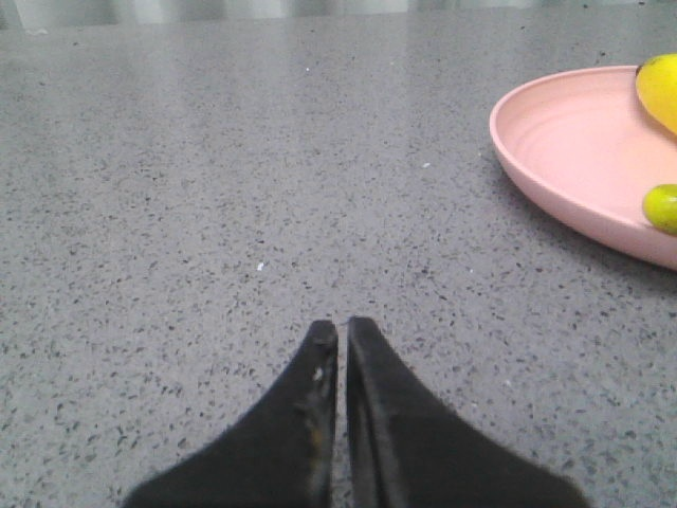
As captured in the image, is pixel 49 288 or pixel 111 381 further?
pixel 49 288

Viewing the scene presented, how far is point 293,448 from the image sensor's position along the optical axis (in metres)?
0.06

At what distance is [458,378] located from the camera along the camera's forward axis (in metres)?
0.17

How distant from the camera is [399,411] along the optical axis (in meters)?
0.07

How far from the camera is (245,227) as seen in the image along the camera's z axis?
0.25m

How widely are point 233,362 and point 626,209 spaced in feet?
0.62

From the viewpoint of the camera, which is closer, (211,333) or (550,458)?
(550,458)

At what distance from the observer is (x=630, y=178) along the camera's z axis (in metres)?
0.27

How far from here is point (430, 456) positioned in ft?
0.20

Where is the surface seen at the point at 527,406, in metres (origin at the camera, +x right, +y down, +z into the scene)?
(0.057, 0.052, 0.158)

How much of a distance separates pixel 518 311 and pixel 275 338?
89 mm

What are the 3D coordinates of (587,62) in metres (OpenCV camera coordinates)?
(0.207, -0.142, 0.439)

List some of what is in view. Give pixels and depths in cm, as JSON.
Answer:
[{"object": "plate", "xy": [561, 159], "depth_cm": 28.3}, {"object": "banana", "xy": [661, 89], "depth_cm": 28.8}]

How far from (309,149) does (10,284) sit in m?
0.17

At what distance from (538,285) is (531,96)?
14.8 centimetres

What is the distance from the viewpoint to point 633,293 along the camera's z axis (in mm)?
198

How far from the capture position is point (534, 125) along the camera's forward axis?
0.30 metres

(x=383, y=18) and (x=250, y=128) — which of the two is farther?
(x=383, y=18)
